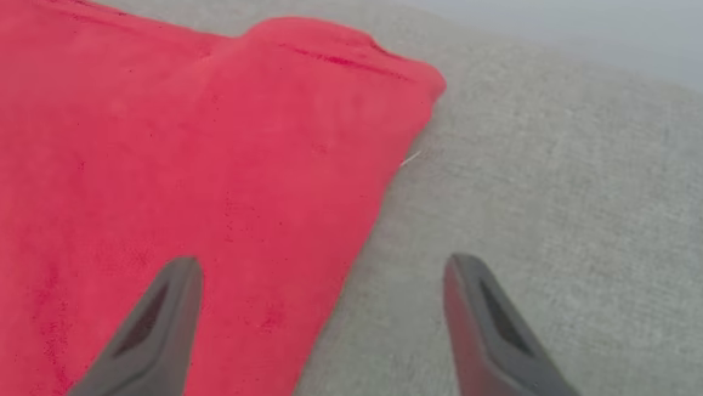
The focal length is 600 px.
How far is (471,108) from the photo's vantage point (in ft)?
0.885

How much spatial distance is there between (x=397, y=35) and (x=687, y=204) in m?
0.148

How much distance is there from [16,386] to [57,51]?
0.157m

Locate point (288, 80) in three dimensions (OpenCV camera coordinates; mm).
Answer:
(-28, -52, 261)

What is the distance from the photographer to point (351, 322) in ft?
0.704

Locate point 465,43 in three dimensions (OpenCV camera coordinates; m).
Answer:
(0.055, -0.076, 0.295)

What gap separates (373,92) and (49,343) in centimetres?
16.0

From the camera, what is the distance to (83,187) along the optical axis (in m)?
0.233

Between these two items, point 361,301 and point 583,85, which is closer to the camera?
point 361,301

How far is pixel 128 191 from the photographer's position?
234 millimetres

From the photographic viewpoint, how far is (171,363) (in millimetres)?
86

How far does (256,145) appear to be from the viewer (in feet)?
0.810

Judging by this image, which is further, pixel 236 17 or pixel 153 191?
pixel 236 17

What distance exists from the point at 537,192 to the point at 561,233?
1.9 centimetres

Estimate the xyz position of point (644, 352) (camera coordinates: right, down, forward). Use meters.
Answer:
(0.101, 0.053, 0.217)

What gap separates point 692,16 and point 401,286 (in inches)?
12.36

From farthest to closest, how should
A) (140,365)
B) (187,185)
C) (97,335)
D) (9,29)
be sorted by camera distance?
(9,29)
(187,185)
(97,335)
(140,365)

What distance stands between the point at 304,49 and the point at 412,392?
152 millimetres

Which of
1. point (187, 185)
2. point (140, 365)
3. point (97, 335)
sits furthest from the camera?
point (187, 185)

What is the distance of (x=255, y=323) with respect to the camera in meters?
0.210

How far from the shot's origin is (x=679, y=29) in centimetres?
41.7

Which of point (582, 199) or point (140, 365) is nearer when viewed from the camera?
point (140, 365)

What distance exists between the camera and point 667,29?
0.420 m
